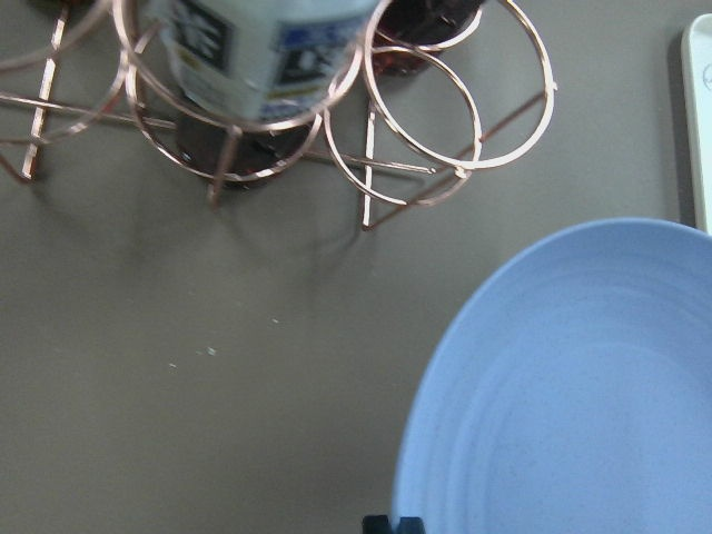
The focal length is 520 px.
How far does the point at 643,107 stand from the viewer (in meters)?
0.405

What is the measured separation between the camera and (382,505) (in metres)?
0.292

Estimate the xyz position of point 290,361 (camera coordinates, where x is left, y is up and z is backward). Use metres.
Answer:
(0.036, -0.050, -0.287)

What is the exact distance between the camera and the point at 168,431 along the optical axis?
26.1 centimetres

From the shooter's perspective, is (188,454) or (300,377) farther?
(300,377)

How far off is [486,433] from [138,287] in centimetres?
18.5

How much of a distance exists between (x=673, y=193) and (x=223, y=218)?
1.124 feet

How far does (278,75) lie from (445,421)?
12.6 centimetres

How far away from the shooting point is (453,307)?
1.066ft

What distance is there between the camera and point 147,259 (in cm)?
27.0

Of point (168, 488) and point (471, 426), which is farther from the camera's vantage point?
point (168, 488)

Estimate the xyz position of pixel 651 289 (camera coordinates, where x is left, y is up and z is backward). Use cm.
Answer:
(-12.1, -0.8, -21.2)

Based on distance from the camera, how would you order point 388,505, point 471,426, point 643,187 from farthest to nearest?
point 643,187
point 388,505
point 471,426

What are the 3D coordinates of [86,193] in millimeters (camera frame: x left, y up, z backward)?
(139, 40, -266)

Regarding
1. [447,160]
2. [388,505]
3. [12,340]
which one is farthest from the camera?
[388,505]

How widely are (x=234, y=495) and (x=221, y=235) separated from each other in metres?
0.137

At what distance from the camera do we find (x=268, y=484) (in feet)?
0.898

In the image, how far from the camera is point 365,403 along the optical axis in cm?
29.7

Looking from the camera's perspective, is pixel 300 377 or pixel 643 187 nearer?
pixel 300 377

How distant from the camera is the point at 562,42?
38.8 centimetres

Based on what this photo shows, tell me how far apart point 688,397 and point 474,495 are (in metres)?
0.103

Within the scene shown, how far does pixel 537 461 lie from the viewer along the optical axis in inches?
7.72

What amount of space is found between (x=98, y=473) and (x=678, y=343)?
0.882ft
